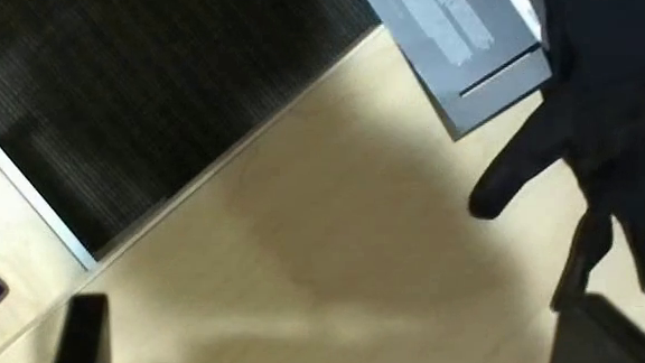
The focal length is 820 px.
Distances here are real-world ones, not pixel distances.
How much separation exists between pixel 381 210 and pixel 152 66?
796mm

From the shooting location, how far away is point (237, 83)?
1.25m

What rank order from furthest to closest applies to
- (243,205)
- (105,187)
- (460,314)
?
(105,187)
(460,314)
(243,205)

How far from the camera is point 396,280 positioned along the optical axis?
51.1 centimetres

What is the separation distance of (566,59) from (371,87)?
0.338ft

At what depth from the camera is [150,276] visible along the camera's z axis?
1.565ft

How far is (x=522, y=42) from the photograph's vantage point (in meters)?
0.49

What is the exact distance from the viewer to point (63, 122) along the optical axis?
1199mm

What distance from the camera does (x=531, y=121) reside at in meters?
0.50

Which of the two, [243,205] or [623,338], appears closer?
[623,338]

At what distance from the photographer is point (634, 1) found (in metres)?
0.47

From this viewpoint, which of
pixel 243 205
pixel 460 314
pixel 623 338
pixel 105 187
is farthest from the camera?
pixel 105 187

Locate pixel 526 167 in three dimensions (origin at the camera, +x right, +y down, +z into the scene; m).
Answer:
(0.115, -0.007, 0.505)

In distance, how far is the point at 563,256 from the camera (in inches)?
20.92

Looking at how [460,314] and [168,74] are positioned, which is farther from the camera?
[168,74]

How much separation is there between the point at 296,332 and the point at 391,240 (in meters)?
0.08

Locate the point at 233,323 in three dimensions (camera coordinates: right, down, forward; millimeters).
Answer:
(-54, 86, 492)

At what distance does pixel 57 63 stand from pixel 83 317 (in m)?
1.12

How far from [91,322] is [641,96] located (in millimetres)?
398

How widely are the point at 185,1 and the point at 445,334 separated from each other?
83.3 centimetres

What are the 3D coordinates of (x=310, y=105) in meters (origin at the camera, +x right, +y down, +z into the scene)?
(-0.008, -0.043, 0.486)

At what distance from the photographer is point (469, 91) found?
1.623 ft

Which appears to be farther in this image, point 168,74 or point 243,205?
point 168,74
